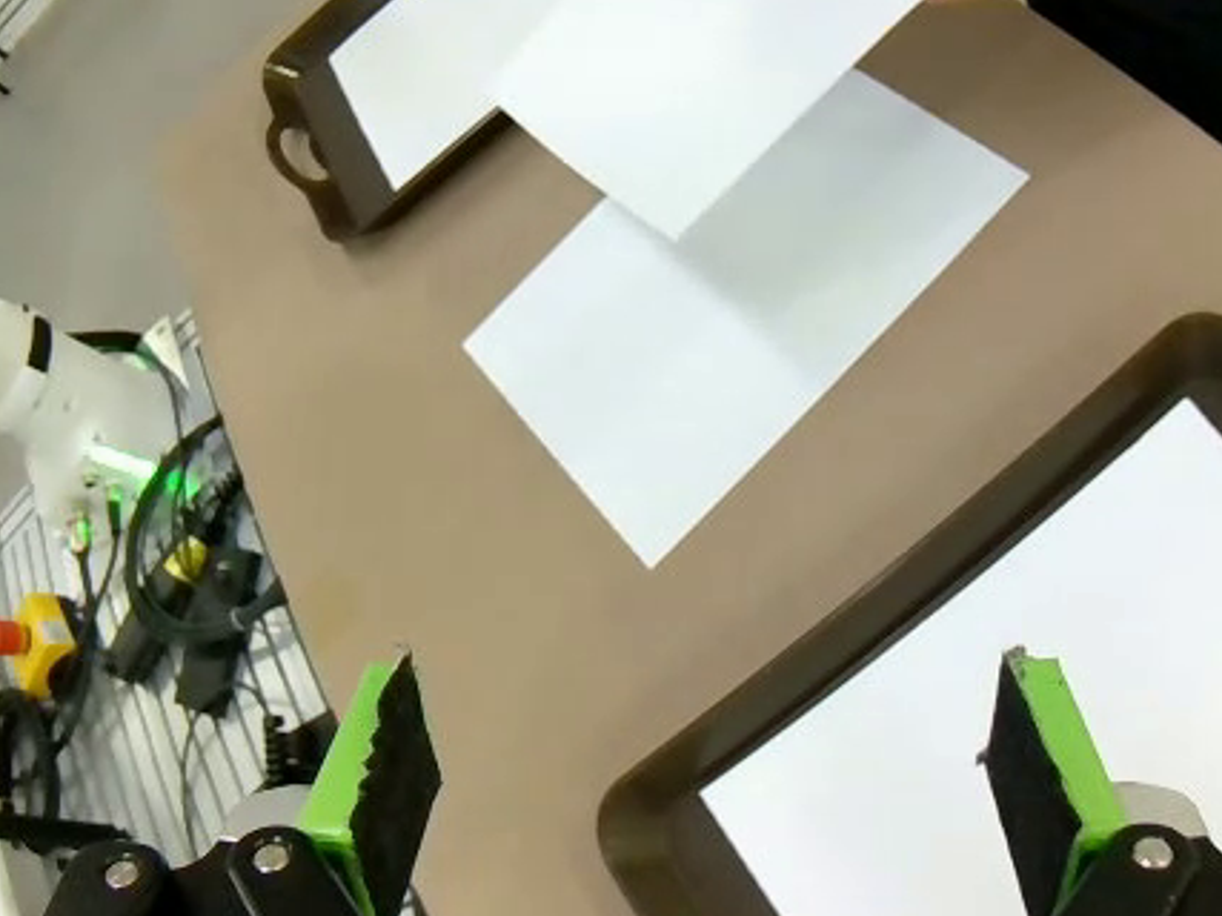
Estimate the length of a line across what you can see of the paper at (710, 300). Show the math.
True size ≈ 29.4 cm
Opposite edges: (555, 456), (909, 102)
Apparent size = √((909 - 555)² + (456 - 102)²) = 501 px
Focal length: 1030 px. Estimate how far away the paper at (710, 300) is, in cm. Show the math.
Depth = focal length × true size / apparent size = 1030 × 29.4 / 501 = 60.4 cm
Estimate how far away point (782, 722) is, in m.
0.47
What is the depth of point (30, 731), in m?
0.82
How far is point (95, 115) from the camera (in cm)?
299.9
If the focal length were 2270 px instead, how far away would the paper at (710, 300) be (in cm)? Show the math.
Depth = focal length × true size / apparent size = 2270 × 29.4 / 501 = 133.2 cm
